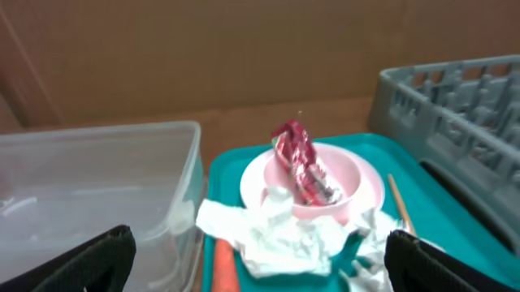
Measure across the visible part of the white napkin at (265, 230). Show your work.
Physical size: about 13.3 cm
Edge pixels: (224, 205), (330, 270)
Size in pixels = sqrt((330 - 224)^2 + (270 - 205)^2) = 124 px
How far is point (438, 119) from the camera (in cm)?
34.3
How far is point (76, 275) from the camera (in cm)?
6.7
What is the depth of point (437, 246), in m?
0.279
